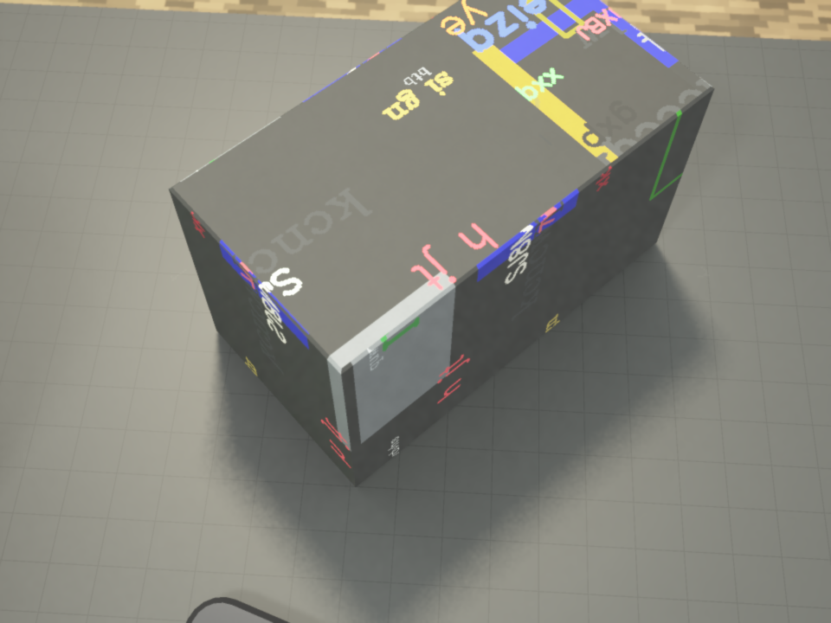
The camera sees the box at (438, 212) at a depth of 255 mm.
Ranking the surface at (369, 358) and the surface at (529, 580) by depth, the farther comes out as the surface at (529, 580).
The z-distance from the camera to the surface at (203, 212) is 255 mm.
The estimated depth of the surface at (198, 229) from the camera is 260 mm.
